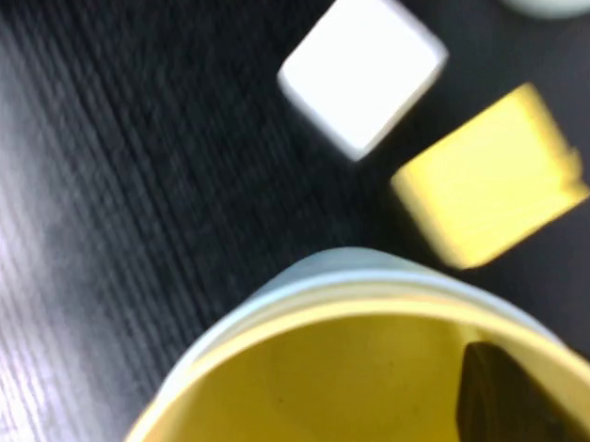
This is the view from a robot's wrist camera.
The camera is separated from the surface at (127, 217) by 22.0 cm.
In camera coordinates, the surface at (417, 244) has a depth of 21.1 cm.
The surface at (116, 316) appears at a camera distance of 22.0 cm.
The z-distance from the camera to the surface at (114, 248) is 22.0 cm.
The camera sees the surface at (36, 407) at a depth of 22.1 cm.
